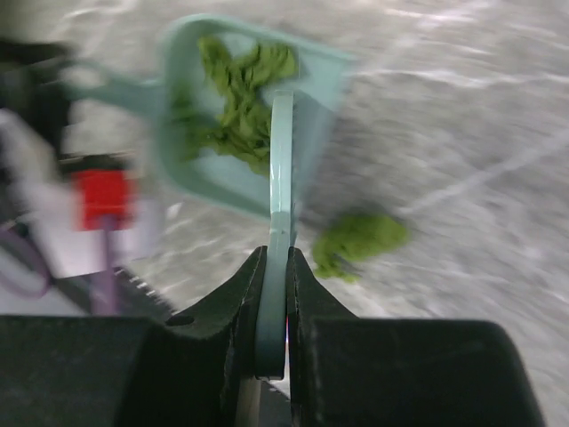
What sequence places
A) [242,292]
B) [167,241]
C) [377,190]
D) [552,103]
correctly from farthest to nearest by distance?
[167,241] > [377,190] > [552,103] > [242,292]

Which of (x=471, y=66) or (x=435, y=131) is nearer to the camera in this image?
(x=471, y=66)

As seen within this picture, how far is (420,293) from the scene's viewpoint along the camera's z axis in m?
0.294

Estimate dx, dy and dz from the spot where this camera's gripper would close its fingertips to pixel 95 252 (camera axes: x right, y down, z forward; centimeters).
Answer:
(-7.9, -0.1, 0.1)

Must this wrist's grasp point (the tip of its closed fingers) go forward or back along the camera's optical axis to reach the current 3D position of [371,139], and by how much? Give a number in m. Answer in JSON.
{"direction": "forward", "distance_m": 0.109}

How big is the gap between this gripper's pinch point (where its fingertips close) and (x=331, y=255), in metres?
0.163

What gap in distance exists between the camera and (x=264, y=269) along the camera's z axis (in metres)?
0.112

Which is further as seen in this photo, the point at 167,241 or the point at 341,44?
the point at 167,241

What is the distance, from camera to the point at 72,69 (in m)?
0.315

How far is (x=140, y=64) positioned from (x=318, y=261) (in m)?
0.229

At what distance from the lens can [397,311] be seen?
308mm

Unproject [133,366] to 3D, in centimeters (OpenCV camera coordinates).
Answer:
(-1.4, 1.3, 3.0)

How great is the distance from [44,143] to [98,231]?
0.055 m

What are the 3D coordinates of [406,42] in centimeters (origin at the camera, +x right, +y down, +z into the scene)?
(7.6, -11.1, 22.7)

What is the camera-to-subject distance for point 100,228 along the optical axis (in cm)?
13.5

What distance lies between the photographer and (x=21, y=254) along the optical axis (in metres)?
0.458

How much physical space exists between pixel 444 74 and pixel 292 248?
0.171 metres

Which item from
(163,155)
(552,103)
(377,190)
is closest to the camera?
(552,103)

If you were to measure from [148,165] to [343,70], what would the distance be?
0.204 m

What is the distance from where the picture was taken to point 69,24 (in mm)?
304

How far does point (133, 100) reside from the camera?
28.7cm

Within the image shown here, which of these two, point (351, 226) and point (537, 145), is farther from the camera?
point (351, 226)

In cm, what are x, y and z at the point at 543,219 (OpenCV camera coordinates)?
(17.6, 0.5, 24.1)

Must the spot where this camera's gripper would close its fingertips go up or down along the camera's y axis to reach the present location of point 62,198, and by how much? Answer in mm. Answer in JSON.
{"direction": "up", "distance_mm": 23}

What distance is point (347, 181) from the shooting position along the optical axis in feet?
0.909

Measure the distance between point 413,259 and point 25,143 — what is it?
0.263 meters
